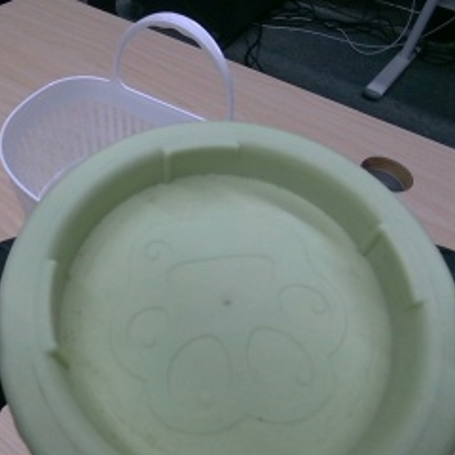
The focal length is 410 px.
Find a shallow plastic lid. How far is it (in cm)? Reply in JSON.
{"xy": [230, 317], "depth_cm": 7.1}
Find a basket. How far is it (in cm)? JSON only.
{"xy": [86, 110], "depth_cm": 30.3}
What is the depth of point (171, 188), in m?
0.082
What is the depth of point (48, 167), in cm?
31.0
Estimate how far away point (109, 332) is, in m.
0.069
